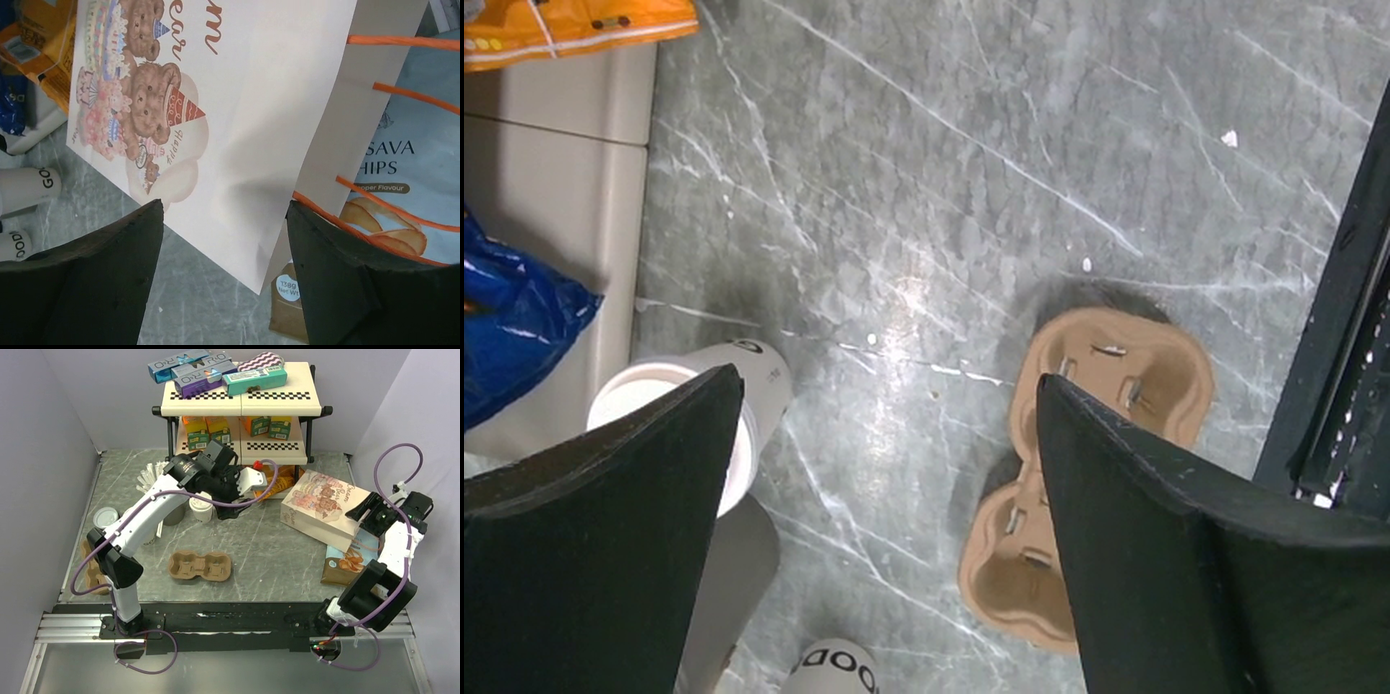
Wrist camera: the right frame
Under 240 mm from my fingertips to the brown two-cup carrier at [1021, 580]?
no

